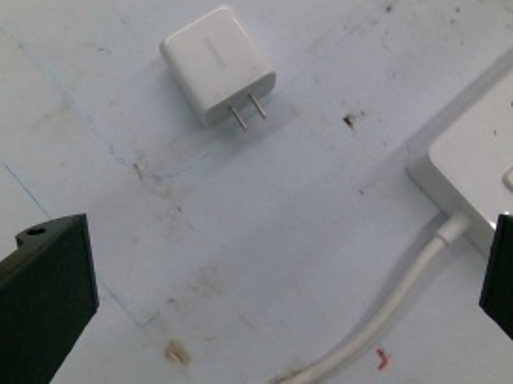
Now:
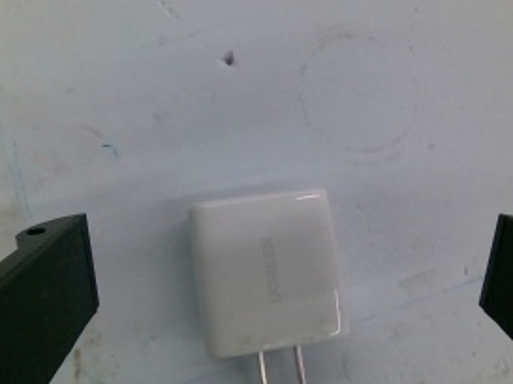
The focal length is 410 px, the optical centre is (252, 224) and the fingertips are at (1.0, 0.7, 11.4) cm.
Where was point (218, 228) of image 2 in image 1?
[179, 47]
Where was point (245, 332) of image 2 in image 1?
[215, 91]
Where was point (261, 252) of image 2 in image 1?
[206, 46]
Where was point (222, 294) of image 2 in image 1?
[194, 78]
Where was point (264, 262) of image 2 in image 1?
[210, 52]
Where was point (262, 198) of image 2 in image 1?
[195, 22]
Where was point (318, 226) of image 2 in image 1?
[231, 22]
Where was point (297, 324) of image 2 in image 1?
[242, 76]
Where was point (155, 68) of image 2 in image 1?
out of view
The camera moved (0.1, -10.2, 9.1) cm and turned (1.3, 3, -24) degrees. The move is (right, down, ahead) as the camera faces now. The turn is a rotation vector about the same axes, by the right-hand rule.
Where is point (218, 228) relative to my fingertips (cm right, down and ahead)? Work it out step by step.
Match in image 1: (179, 47)
Lens distortion: small
With the camera's turn undone = (179, 47) rotated by (-1.3, -3, 24) degrees = (235, 38)
Disparity in y = 38 - 228 = -190 px
Pixels from centre = 38 - 224 = -186 px
Depth = (focal length * move down - pixels from centre * move ahead) / disparity = (410 * (-10.2) - (-186) * 9.1) / (-190) = (-4182 - (-1692.6)) / (-190) = -2489.4 / (-190) = 13.1 cm
Right of the camera = (x - centre x) * depth / focal length = (218 - 252) * 13.1 / 410 = -1.1 cm
Down from the camera = (y - centre y) * depth / focal length = (228 - 224) * 13.1 / 410 = 0.1 cm
From the fingertips = (right, down, depth) - fingertips = (-1.1, 0.1, 13.1) - (1.0, 0.7, 11.4) = (-2.1, -0.6, 1.7) cm
Between the fingers? no
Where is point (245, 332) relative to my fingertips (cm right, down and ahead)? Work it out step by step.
Match in image 1: (215, 91)
Lens distortion: small
With the camera's turn undone = (215, 91) rotated by (-1.3, -3, 24) degrees = (249, 93)
Disparity in y = 93 - 332 = -239 px
Pixels from centre = 93 - 224 = -131 px
Depth = (focal length * move down - pixels from centre * move ahead) / disparity = (410 * (-10.2) - (-131) * 9.1) / (-239) = (-4182 - (-1192.1)) / (-239) = -2989.9 / (-239) = 12.5 cm
Right of the camera = (x - centre x) * depth / focal length = (245 - 252) * 12.5 / 410 = -0.2 cm
Down from the camera = (y - centre y) * depth / focal length = (332 - 224) * 12.5 / 410 = 3.3 cm
From the fingertips = (right, down, depth) - fingertips = (-0.2, 3.3, 12.5) - (1.0, 0.7, 11.4) = (-1.2, 2.6, 1.1) cm
Between the fingers? no
